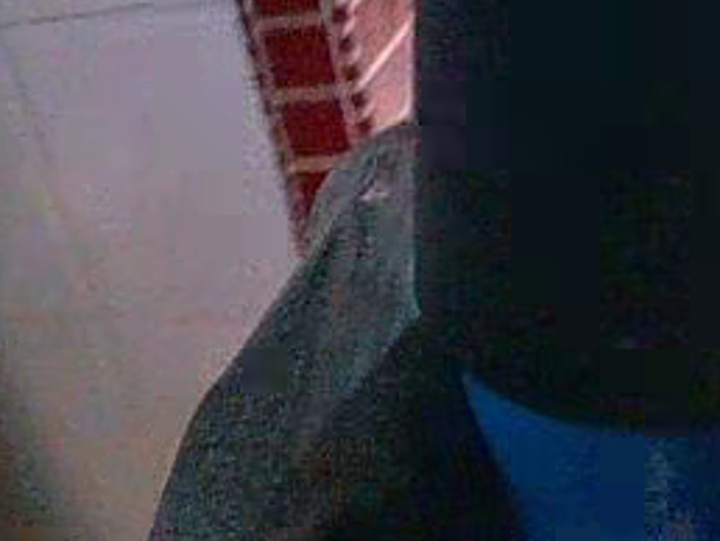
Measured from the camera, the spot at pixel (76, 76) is 31 in away.
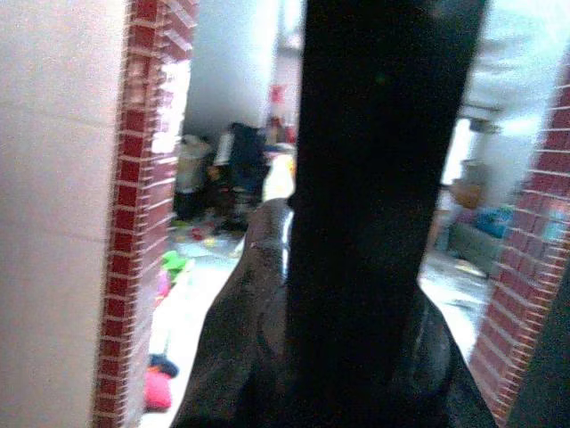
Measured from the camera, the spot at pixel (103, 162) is 28 in away.
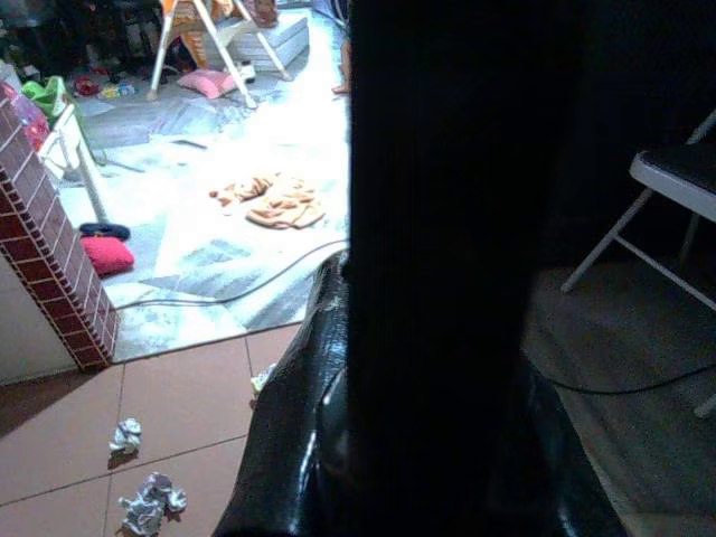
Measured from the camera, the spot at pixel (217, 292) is 49 in away.
